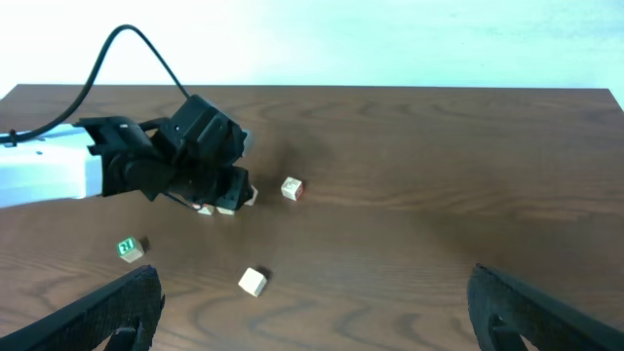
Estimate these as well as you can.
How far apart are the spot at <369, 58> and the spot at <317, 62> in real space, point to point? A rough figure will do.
13 cm.
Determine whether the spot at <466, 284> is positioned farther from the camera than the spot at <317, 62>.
Nope.
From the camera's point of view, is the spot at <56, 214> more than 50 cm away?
Yep.
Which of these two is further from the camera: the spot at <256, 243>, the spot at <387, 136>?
The spot at <387, 136>.
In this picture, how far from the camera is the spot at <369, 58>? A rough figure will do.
76 cm.
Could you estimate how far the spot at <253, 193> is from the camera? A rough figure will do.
57 cm.
